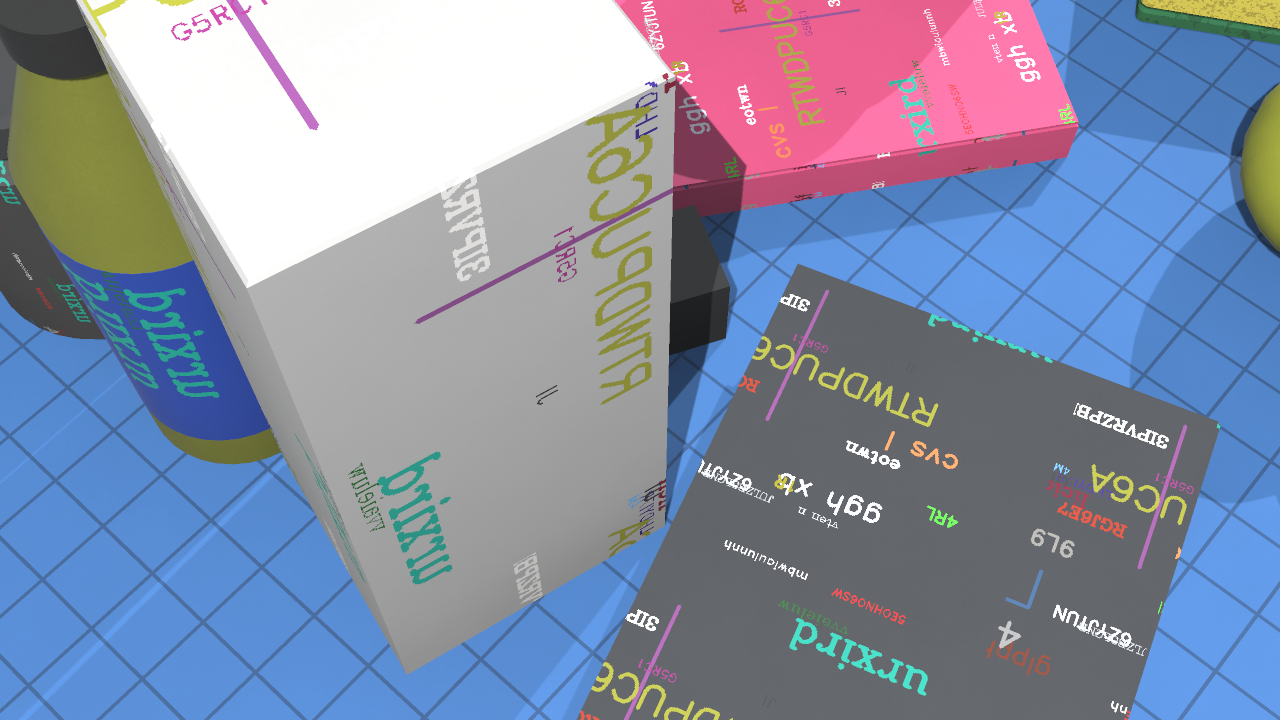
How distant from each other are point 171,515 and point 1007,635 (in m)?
0.224

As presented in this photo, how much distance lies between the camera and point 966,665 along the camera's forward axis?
39.2 centimetres

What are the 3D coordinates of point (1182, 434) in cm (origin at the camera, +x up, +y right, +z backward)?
(-2.0, 14.3, -42.2)

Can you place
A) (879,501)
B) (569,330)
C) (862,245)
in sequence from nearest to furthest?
1. (569,330)
2. (879,501)
3. (862,245)

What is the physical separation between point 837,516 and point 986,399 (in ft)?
0.176

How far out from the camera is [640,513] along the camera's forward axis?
0.416m

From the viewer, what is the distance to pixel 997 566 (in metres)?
0.404

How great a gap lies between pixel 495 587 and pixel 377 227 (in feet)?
0.543

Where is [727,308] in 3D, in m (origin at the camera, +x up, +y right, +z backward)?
(0.014, 0.024, -0.448)

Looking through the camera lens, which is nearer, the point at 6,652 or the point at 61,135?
the point at 61,135

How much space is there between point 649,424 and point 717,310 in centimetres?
8.0

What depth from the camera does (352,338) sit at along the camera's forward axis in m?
0.276

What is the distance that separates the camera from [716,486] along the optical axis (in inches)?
16.35

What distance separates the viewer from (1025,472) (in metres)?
0.417

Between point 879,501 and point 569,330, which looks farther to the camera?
point 879,501

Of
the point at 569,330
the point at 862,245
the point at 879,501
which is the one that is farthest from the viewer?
the point at 862,245

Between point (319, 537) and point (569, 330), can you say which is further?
point (319, 537)

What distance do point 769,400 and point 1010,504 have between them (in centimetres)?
6.8

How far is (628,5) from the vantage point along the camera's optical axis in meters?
0.503

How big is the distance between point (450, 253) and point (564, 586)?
0.568 ft

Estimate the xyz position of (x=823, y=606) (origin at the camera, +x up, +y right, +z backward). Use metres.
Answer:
(-0.061, 0.046, -0.399)

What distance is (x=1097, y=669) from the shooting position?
0.391 meters

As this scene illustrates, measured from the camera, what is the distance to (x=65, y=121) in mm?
327
